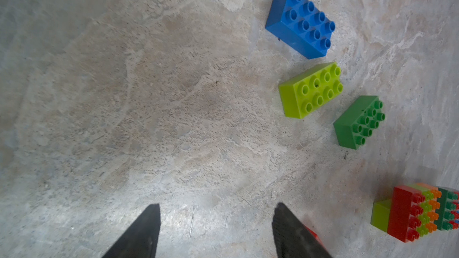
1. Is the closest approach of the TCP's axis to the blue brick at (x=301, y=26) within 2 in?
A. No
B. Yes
A.
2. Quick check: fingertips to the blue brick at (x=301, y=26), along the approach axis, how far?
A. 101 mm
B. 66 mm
A.
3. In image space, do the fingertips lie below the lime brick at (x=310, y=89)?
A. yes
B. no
A.
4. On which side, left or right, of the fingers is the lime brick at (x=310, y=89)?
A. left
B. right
B.
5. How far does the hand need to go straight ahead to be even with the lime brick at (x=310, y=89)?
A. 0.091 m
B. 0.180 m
A.
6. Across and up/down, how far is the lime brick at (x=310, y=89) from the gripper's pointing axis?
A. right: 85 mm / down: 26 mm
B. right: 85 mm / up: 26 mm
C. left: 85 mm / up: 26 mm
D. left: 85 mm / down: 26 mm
B.
